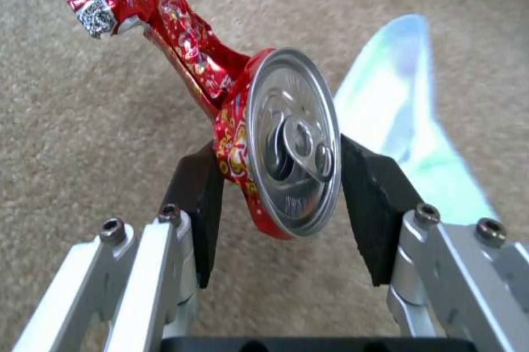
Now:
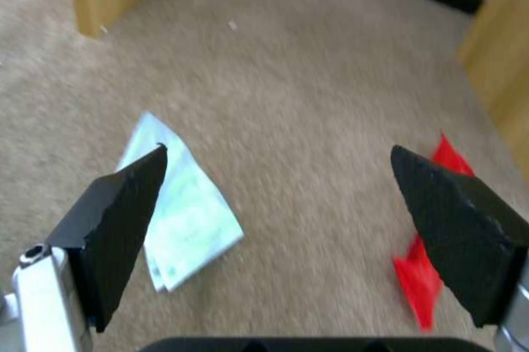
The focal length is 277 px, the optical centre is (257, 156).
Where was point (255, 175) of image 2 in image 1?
[492, 153]
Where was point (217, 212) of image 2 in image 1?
[463, 187]
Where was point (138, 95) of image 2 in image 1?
out of view
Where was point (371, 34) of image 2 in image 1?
out of view
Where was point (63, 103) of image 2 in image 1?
out of view
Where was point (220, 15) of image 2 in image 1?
out of view
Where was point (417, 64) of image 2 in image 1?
out of view
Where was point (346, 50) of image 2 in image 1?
out of view
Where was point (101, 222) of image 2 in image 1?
on the gripper
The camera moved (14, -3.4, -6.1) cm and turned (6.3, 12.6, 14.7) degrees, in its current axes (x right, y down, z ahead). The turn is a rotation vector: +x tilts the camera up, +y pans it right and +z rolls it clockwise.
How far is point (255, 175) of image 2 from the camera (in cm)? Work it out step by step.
Same point in image 1: (492, 153)
Lens distortion: small
With the camera's turn undone = (492, 153) rotated by (-6.3, -12.6, -14.7) degrees = (399, 138)
Shift in x = 399 - 255 = 144 px
Pixels from centre = 399 - 257 = 142 px
Depth = (focal length × move right - pixels from centre × move ahead) / shift = (277 × 14 - 142 × (-6.1)) / 144 = (3878 - (-866.2)) / 144 = 4744.2 / 144 = 32.9 cm
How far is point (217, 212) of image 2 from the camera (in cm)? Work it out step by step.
Same point in image 1: (463, 187)
Lens distortion: small, but non-square pixels can throw off triangulation
Depth by eye ≈ 27.5 cm
